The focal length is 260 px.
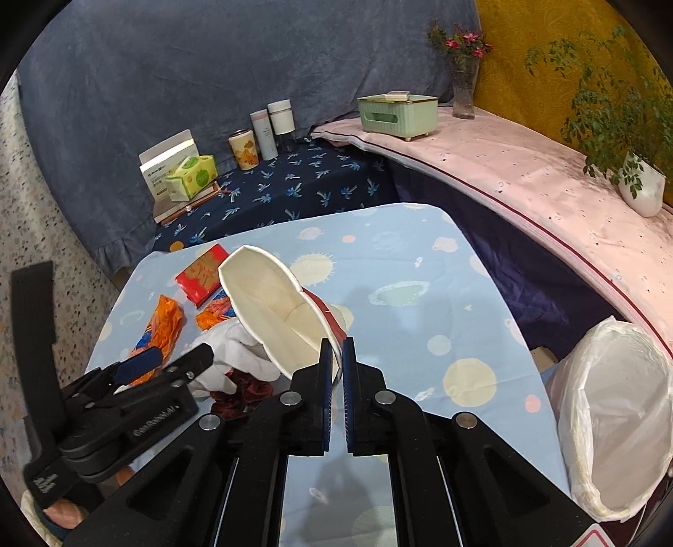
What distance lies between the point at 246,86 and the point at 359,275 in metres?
0.806

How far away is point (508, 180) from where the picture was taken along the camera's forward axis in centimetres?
36.7

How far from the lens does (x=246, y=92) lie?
671mm

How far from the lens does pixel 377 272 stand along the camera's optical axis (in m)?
0.328

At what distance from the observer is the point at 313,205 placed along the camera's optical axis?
0.678 meters

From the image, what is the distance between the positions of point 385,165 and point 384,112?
0.592 feet

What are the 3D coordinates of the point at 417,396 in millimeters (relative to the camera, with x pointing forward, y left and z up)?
(212, -72, -102)

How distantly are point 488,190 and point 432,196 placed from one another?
317 millimetres

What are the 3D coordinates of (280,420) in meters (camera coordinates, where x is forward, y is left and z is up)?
(0.067, 0.017, -0.040)

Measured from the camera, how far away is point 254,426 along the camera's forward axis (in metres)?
0.063

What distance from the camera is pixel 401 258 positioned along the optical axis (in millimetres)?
339

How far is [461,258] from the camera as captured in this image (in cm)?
32.2

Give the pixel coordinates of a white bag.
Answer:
(618,417)

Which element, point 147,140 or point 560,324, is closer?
point 560,324

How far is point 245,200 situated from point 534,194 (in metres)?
0.646

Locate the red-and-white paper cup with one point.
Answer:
[278, 314]

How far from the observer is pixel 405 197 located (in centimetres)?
78.7

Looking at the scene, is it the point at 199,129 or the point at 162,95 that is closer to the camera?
the point at 162,95

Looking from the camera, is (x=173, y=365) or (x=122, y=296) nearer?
(x=173, y=365)
